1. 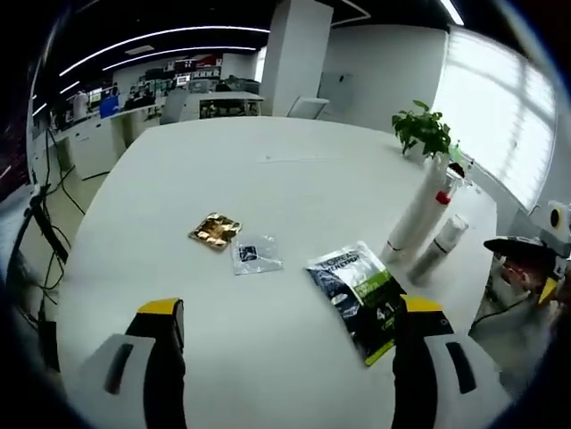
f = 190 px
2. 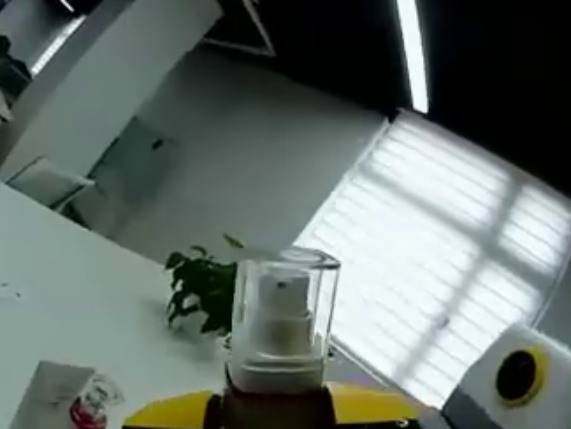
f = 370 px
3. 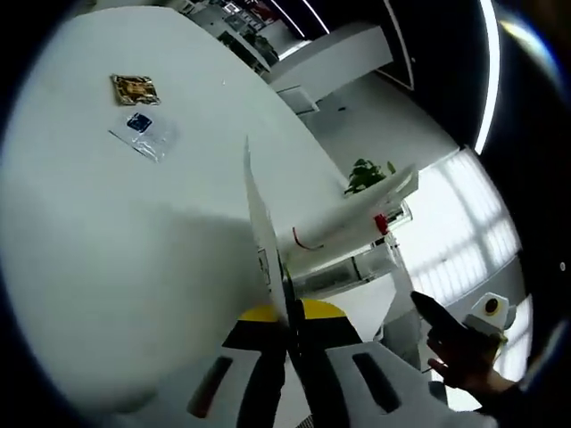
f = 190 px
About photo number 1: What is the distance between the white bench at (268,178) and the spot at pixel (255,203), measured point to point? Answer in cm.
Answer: ~9.8 cm
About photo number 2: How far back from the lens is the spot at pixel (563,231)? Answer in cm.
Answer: ~216.0 cm
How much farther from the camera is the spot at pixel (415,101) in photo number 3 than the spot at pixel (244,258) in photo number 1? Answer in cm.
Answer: 210.2 cm
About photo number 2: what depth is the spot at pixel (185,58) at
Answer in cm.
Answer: ~403.1 cm
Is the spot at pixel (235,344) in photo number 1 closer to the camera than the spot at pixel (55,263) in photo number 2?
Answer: yep
